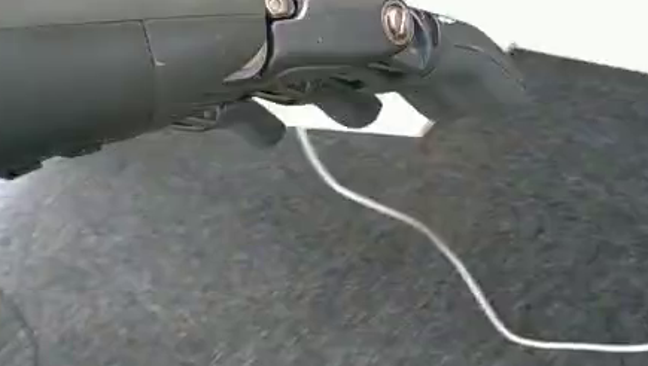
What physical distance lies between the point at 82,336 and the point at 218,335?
256mm

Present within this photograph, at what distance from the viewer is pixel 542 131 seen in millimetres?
1099

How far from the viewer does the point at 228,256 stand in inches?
43.79

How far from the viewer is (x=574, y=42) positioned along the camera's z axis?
1177 mm

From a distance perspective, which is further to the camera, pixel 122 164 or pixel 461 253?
pixel 122 164

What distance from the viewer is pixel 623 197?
923mm

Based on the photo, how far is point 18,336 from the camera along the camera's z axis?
43.63 inches

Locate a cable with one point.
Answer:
(553,345)

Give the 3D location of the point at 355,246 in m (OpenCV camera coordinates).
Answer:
(0.052, 0.104, 1.036)

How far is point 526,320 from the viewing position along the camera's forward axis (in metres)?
0.814

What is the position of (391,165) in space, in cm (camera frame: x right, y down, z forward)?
(12.3, -3.0, 116.9)

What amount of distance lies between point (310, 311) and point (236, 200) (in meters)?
0.370

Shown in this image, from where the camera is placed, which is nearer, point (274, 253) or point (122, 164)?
point (274, 253)

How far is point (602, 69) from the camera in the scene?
117.5 centimetres

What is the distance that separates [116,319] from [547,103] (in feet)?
2.761

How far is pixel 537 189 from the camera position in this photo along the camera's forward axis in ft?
3.270

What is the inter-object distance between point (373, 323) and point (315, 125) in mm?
582
